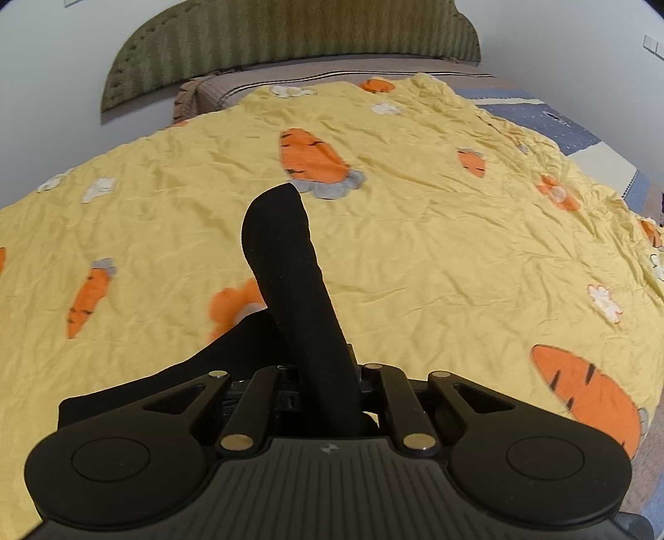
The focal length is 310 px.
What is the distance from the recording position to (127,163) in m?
0.433

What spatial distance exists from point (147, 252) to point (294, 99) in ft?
1.539

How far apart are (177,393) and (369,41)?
5.152ft

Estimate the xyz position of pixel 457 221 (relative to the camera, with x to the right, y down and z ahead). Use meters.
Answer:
(0.155, -0.067, 0.353)

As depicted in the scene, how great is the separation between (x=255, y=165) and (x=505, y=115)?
0.891 metres

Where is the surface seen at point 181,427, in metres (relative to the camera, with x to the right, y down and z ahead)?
(-0.035, 0.035, 0.061)

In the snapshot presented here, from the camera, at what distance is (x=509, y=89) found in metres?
1.100

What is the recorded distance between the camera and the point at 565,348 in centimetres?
24.7

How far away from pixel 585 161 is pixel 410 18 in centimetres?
110.4

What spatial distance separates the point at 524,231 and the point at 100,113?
4.298ft

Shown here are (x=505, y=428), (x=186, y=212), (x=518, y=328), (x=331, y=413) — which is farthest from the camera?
(x=186, y=212)

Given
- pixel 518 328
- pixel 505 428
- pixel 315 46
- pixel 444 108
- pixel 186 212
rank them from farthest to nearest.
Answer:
pixel 315 46 > pixel 444 108 > pixel 186 212 > pixel 518 328 > pixel 505 428

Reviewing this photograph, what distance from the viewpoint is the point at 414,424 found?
65mm

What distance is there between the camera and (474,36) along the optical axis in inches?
53.74

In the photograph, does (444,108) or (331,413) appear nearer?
(331,413)

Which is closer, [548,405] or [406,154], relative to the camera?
[548,405]

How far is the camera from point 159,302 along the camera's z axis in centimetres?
26.8

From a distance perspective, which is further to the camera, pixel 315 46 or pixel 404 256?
pixel 315 46

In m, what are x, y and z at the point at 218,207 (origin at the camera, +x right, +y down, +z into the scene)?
(-0.134, -0.083, 0.353)

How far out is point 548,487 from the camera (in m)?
0.036

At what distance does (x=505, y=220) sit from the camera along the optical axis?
36.2 cm

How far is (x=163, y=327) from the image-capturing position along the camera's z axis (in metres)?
0.251

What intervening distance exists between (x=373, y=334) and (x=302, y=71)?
1003 mm
